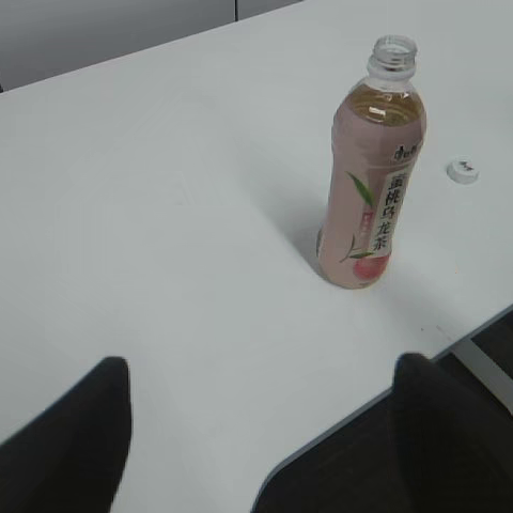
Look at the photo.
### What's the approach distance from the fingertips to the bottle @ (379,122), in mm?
237 mm ahead.

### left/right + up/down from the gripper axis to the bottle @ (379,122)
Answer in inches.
You'd move 3.0 in to the right and 1.0 in up.

